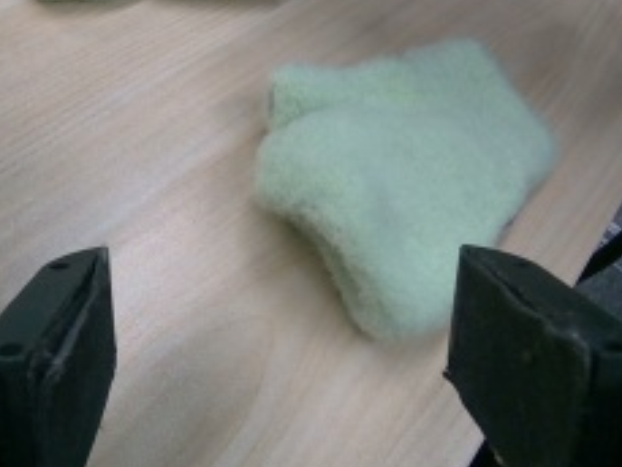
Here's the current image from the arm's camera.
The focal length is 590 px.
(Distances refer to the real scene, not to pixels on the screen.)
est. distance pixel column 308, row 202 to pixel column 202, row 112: 5.4 cm
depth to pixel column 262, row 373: 14.9 cm
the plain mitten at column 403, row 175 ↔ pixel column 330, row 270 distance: 3.5 cm
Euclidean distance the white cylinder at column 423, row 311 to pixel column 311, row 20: not found
